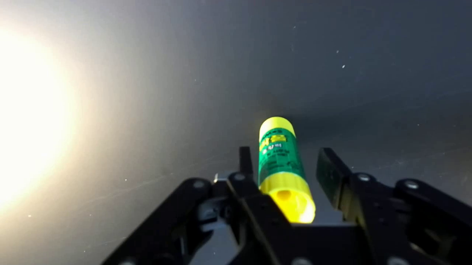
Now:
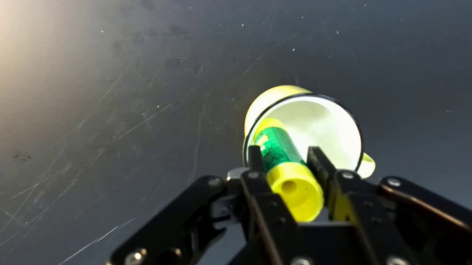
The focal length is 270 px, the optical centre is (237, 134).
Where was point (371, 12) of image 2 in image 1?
out of view
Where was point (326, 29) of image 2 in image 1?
out of view
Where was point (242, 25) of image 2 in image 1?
out of view
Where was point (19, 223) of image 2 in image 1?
out of view
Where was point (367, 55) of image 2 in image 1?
out of view
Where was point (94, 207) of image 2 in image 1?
out of view
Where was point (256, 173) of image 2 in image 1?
on the gripper
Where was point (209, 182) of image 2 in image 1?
on the gripper
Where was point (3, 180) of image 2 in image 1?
out of view
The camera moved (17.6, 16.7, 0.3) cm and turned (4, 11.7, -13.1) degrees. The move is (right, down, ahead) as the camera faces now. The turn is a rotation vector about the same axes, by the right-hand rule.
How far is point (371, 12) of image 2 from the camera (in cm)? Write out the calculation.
Match in image 1: out of view, so can't triangulate
Depth ≈ 26.4 cm
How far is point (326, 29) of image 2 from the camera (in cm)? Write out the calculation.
Match in image 1: out of view, so can't triangulate
Depth ≈ 26.8 cm
